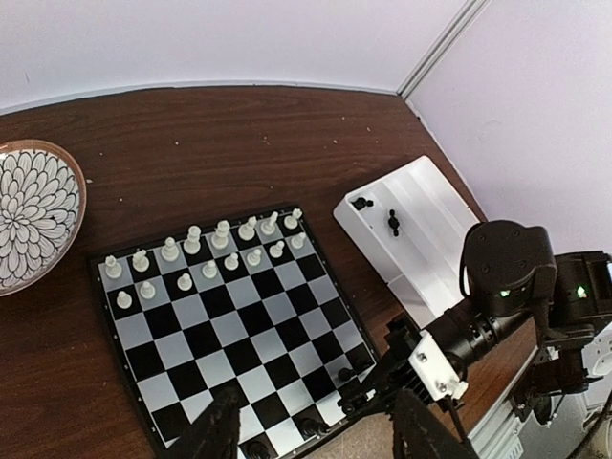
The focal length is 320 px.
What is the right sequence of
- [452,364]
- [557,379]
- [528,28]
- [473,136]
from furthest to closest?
[473,136]
[528,28]
[557,379]
[452,364]

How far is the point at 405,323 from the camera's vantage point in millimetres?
264

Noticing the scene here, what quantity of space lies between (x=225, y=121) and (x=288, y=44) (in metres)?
0.216

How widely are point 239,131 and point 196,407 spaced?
39.8 centimetres

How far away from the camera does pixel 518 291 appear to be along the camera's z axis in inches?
7.87

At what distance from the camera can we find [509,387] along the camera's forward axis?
46.4 cm

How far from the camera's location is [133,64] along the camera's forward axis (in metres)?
0.419

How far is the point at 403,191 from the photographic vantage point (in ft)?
1.869

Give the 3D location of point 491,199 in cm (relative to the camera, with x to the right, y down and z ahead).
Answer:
(43.9, -9.8, 71.3)

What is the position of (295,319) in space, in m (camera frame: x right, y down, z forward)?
(-0.022, 0.091, 0.356)

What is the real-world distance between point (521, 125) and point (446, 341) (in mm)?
616

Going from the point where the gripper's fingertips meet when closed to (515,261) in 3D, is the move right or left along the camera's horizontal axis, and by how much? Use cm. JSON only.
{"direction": "right", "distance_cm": 14.3}

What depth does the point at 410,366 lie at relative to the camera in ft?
0.653

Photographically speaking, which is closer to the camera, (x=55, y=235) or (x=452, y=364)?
(x=452, y=364)

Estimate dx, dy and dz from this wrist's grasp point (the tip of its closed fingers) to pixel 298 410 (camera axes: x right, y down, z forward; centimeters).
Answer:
(-1.8, 12.7, 21.3)

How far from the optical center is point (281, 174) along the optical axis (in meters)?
0.476

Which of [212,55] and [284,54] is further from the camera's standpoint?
[284,54]

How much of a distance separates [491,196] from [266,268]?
61.6 centimetres

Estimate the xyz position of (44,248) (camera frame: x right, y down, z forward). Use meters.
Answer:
(-0.299, 0.010, 0.270)

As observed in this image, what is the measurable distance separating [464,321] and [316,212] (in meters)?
0.272

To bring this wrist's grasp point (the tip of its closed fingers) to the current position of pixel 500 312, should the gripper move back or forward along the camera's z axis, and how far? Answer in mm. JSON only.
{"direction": "forward", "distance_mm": 131}

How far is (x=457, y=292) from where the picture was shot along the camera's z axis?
1.621ft

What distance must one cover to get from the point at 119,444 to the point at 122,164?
336mm

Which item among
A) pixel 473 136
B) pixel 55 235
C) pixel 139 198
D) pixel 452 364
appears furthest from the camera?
pixel 473 136

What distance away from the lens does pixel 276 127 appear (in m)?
0.524

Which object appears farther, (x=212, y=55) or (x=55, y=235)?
(x=212, y=55)

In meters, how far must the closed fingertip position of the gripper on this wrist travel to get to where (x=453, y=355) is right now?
0.198
